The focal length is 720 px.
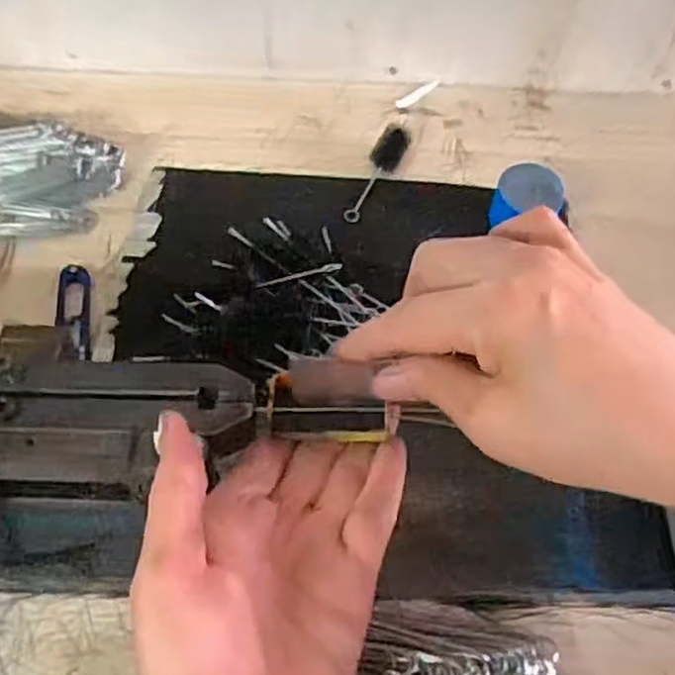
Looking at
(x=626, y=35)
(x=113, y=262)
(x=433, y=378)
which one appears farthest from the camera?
(x=626, y=35)

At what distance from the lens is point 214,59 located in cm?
63.0

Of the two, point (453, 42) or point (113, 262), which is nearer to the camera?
point (113, 262)

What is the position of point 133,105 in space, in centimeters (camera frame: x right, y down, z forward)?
(-17.4, -19.7, 61.4)

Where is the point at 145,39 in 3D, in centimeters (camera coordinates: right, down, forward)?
(-16.3, -25.4, 61.4)

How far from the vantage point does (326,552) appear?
275 mm

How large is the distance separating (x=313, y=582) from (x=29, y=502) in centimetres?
20.5

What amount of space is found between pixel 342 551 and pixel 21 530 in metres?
0.210

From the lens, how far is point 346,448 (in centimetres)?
30.3

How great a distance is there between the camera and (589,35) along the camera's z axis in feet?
1.989

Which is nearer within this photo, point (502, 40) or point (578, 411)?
point (578, 411)

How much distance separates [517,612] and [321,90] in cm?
44.2

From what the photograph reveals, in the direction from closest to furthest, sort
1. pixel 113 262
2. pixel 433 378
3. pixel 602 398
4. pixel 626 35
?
pixel 602 398 < pixel 433 378 < pixel 113 262 < pixel 626 35

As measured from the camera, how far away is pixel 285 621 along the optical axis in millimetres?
257

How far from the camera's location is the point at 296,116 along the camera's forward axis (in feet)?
2.002

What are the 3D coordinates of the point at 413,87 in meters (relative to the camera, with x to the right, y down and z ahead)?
(0.067, -0.220, 0.635)

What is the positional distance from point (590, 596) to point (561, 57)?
0.440 metres

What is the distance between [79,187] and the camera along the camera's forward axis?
54.9 cm

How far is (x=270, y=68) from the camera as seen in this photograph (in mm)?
626

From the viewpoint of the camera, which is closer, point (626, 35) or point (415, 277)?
point (415, 277)

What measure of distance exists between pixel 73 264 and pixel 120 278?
3.7 cm

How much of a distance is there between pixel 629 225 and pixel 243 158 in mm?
312

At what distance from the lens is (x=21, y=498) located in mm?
395
